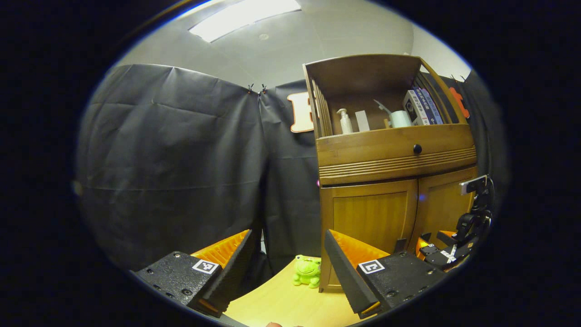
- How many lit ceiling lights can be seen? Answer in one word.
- One
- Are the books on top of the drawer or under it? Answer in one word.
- Above
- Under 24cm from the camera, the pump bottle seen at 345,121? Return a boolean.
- False
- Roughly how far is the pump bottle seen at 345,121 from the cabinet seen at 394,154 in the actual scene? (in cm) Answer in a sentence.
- Measured point to point, the pump bottle seen at 345,121 and the cabinet seen at 394,154 are 34.8cm apart.
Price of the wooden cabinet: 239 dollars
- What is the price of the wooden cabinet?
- The wooden cabinet costs 239 dollars.
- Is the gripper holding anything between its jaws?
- No, the gripper's jaws are open and not holding anything.
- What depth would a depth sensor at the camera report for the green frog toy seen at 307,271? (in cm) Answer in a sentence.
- Relative to the camera, the green frog toy seen at 307,271 sits at a depth of 45.9cm.
